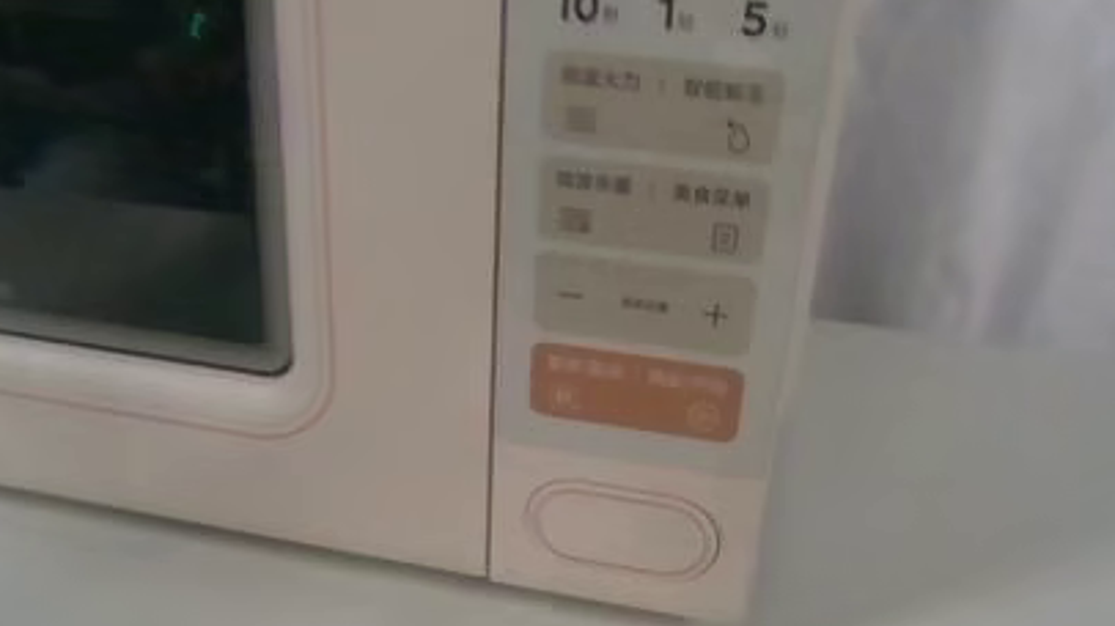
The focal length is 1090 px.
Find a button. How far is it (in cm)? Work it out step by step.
Position in the image: (591, 523)
Edges: (529, 513), (717, 543)
Span in pixels = √((717 − 529)² + (543 − 513)²) = 190 px
Real span ≈ 5.6 cm
Depth = focal length × real span ÷ span in pixels = 1090 × 5.6 ÷ 190 = 32.1 cm
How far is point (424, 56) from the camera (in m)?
0.277
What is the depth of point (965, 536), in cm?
40.4
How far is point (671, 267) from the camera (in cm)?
28.4
